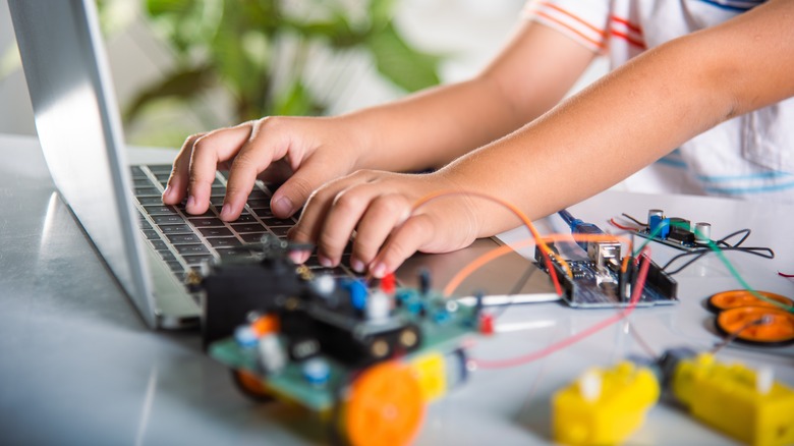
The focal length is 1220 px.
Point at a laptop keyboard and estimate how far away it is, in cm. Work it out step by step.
Location: (207, 226)
Edge pixels: (137, 208), (349, 259)
Span in pixels = √((349 - 137)² + (259 - 208)²) = 218 px
Actual span ≈ 12.7 cm
Depth = focal length · actual span / span in pixels = 1220 · 12.7 / 218 = 71.1 cm
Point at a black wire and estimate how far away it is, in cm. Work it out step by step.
Location: (723, 247)
Edge pixels: (662, 267), (770, 248)
Span in pixels = √((770 - 662)² + (267 - 248)²) = 110 px
Actual span ≈ 6.3 cm
Depth = focal length · actual span / span in pixels = 1220 · 6.3 / 110 = 69.9 cm
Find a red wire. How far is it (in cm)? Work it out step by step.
Location: (578, 335)
Edge pixels: (483, 368), (649, 266)
Span in pixels = √((649 - 483)² + (368 - 266)²) = 195 px
Actual span ≈ 9.1 cm
Depth = focal length · actual span / span in pixels = 1220 · 9.1 / 195 = 56.9 cm
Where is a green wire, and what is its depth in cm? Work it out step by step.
Location: (722, 259)
Edge pixels: (657, 228), (793, 308)
Span in pixels = √((793 - 657)² + (308 - 228)²) = 158 px
Actual span ≈ 9.3 cm
Depth = focal length · actual span / span in pixels = 1220 · 9.3 / 158 = 71.8 cm
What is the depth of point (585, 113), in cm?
71.4
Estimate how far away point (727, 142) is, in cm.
91.1
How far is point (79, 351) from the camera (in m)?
0.559
